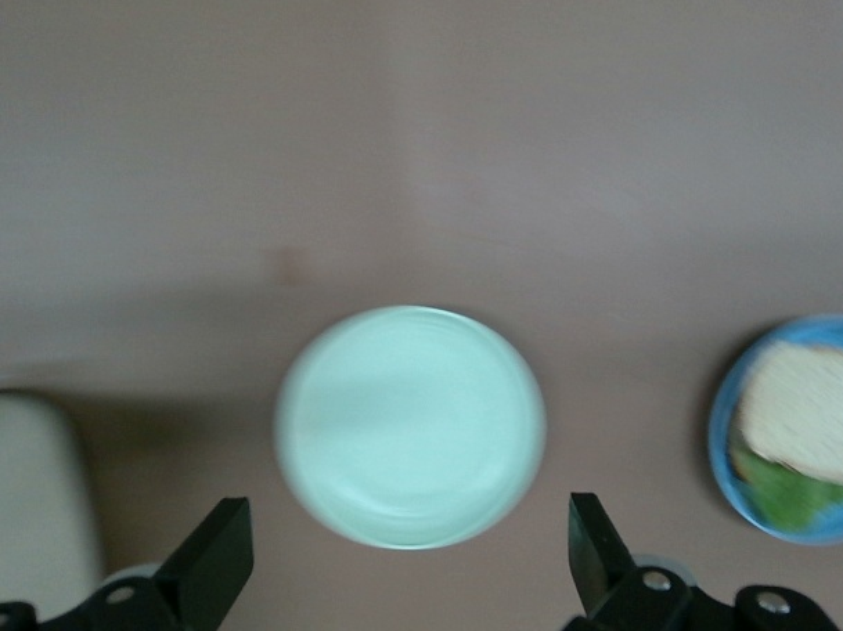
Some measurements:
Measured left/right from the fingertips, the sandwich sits 32.7 cm right.
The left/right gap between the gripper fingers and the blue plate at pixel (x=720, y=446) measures 24.2 cm right.
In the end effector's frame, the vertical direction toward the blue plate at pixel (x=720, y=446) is down.
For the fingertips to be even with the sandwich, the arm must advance 28.7 cm.
